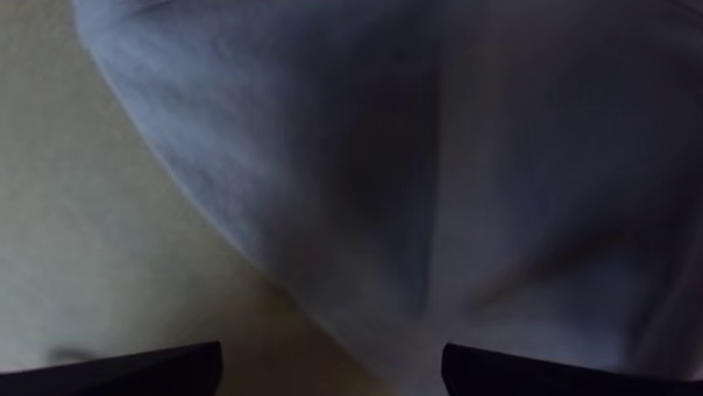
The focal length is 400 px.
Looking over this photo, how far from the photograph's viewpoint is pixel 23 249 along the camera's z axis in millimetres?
110

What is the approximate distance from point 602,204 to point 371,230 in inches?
2.82

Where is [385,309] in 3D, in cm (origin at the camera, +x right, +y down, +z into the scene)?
(1.1, 3.4, 12.0)

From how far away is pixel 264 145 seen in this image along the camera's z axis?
0.100 meters

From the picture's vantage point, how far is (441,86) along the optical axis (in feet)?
0.312

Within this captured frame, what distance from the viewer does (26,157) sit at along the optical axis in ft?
0.317

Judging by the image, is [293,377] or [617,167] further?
[293,377]

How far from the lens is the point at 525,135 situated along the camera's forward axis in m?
0.100

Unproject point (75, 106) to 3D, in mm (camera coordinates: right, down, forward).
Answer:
(-77, -29, 92)

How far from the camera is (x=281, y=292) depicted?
0.385ft

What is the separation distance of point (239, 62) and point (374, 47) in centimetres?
3.2

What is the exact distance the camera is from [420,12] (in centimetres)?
8.8

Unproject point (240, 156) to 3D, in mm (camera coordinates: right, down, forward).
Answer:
(-28, -11, 101)

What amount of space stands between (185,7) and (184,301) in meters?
0.088

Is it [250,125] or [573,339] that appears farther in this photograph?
[573,339]

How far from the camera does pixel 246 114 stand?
9.7 cm

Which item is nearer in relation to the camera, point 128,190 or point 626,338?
point 128,190

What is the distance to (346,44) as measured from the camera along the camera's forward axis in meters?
0.091

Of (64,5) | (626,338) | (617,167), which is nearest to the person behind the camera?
(64,5)

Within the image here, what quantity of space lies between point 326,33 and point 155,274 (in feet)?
0.286

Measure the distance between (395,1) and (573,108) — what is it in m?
0.055

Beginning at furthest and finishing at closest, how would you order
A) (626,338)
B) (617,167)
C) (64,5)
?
(626,338) > (617,167) > (64,5)

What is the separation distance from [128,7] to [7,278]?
117 millimetres
